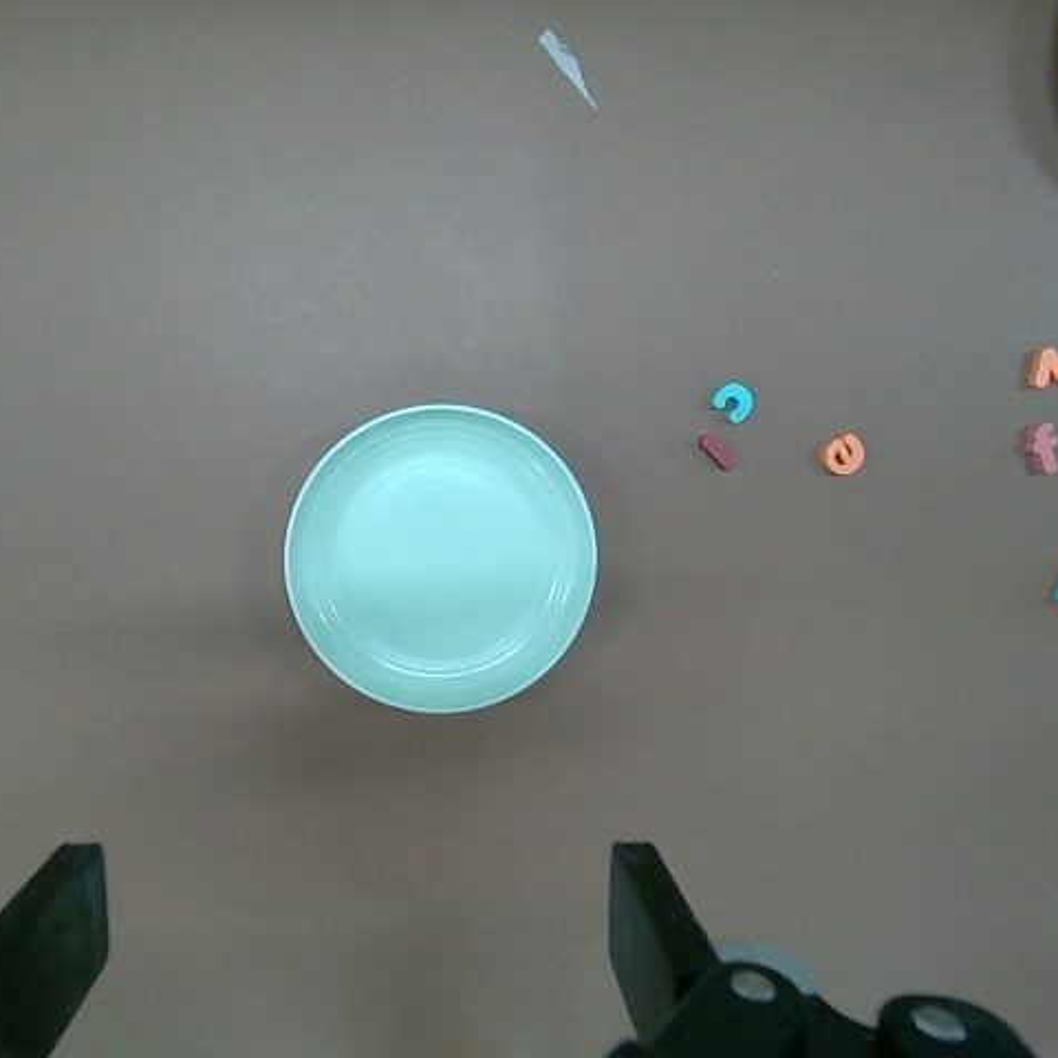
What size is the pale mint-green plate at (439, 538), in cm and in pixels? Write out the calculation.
Actual span ≈ 19.6 cm
Opposite edges: (285, 559), (596, 559)
Span in the image = 596 - 285 = 311 px
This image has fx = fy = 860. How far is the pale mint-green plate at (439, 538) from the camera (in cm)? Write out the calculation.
Distance from the camera = focal length × actual span / span in the image = 860 × 19.6 / 311 = 54.2 cm
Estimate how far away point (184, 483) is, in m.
0.554
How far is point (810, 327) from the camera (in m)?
0.549
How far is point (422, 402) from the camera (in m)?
0.551
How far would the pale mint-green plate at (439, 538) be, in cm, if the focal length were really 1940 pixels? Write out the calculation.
Distance from the camera = focal length × actual span / span in the image = 1940 × 19.6 / 311 = 122.3 cm
